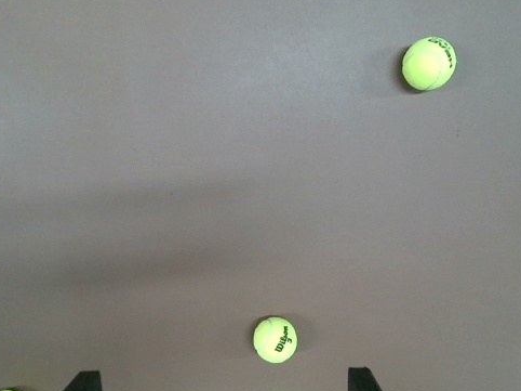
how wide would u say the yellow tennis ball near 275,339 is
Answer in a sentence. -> Side to side, the width of the yellow tennis ball near 275,339 is about 6.7 cm.
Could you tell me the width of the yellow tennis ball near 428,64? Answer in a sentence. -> Side to side, the width of the yellow tennis ball near 428,64 is about 6.5 cm.
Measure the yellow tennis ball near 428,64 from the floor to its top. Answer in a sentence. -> The yellow tennis ball near 428,64 stands 4.9 cm high.
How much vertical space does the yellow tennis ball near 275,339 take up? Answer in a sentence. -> The yellow tennis ball near 275,339 stands 5.6 cm high.
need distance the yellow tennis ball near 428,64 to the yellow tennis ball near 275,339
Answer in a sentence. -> A straight line from the yellow tennis ball near 428,64 to the yellow tennis ball near 275,339 would be 43.7 cm long.
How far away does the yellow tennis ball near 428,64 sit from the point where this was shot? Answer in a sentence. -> The depth at the yellow tennis ball near 428,64 is 53.5 cm.
